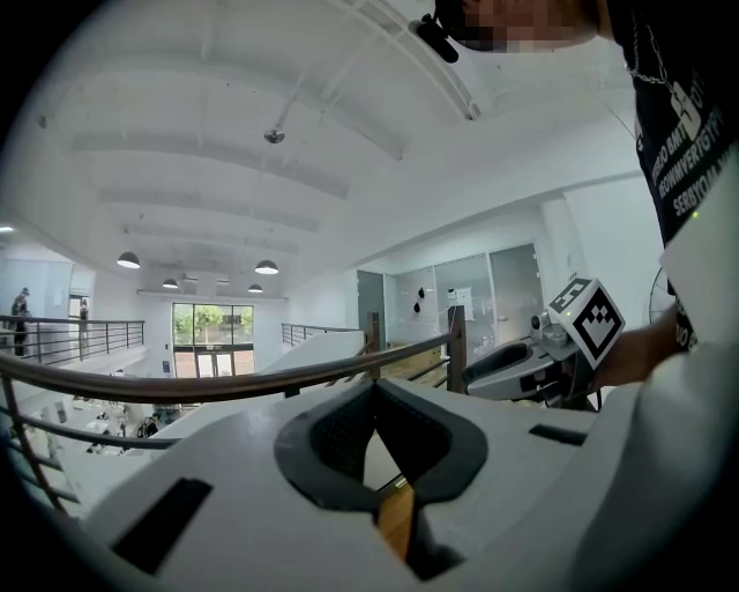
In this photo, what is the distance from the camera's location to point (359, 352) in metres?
2.729

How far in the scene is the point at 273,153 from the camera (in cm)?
222.8

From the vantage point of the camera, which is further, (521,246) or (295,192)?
(295,192)

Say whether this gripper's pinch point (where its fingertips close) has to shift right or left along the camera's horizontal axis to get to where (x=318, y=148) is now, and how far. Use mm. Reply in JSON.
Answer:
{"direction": "left", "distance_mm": 885}

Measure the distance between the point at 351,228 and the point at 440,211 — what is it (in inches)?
74.30

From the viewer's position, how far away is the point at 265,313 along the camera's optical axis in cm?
582.4

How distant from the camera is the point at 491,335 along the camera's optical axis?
3.164 metres

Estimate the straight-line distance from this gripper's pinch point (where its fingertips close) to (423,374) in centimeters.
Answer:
129.1

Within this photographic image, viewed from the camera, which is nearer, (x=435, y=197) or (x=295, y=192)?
(x=435, y=197)

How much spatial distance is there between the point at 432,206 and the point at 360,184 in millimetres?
1857

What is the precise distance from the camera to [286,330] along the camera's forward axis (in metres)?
5.815

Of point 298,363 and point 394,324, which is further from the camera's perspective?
point 394,324

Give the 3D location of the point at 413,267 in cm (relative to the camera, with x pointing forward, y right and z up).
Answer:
(466.1, 114.7, 76.5)

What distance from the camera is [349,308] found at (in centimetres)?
396.8

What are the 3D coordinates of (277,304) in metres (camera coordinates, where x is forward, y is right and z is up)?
(6.115, -3.539, -0.338)

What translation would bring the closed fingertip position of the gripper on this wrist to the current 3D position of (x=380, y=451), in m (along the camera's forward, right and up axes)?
(0.348, 0.020, -0.454)

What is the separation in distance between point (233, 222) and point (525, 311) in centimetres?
705.1

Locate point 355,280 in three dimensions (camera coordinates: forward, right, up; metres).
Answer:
(4.195, -0.406, 0.370)

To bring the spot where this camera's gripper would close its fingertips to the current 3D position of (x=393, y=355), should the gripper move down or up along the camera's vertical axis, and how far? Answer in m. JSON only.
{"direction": "down", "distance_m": 0.292}

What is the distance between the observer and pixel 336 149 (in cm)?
235.9

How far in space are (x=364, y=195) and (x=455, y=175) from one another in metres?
1.798

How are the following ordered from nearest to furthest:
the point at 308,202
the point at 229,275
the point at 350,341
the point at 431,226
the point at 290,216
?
the point at 431,226 → the point at 350,341 → the point at 308,202 → the point at 290,216 → the point at 229,275

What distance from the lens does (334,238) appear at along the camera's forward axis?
3.838 m

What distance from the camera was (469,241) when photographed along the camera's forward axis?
11.463ft

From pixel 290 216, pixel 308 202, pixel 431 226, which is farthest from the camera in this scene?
pixel 290 216

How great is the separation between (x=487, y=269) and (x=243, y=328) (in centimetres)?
774.4

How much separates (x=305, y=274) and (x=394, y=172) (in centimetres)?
369.0
